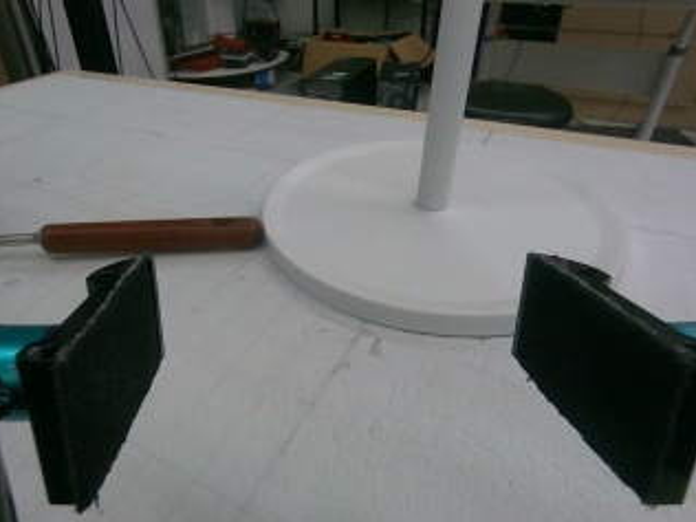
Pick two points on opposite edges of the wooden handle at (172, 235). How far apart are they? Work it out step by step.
Actual size ≈ 12.4 cm
Endpoints: (40, 241), (260, 232)
Size in the image = √((260 - 40)² + (241 - 232)²) = 220 px
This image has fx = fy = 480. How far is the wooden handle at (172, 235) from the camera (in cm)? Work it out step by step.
Depth = focal length · actual size / size in the image = 480 · 12.4 / 220 = 27.1 cm
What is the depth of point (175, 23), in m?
3.152
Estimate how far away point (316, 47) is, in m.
2.732
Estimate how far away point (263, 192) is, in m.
0.339
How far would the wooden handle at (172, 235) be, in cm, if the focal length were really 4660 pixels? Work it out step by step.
Depth = focal length · actual size / size in the image = 4660 · 12.4 / 220 = 262.7 cm
